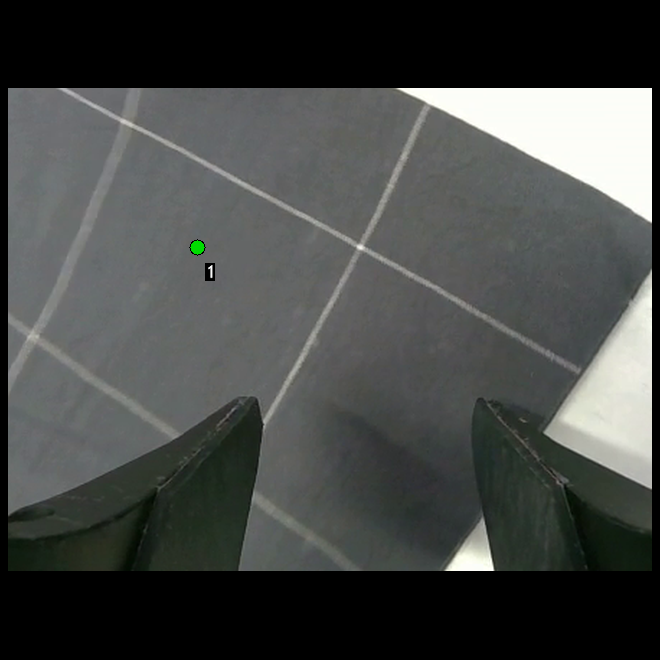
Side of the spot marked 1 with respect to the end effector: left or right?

left

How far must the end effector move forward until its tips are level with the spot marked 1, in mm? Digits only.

65

